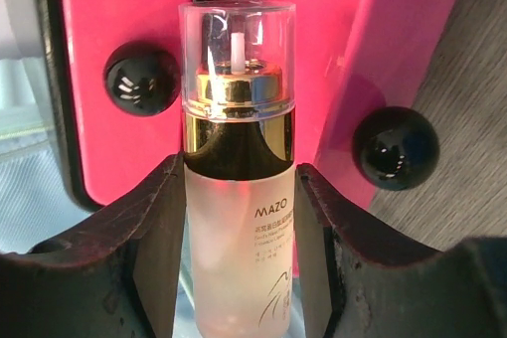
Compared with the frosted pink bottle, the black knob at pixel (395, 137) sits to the right in the photo.
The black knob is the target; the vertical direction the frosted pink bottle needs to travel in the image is down.
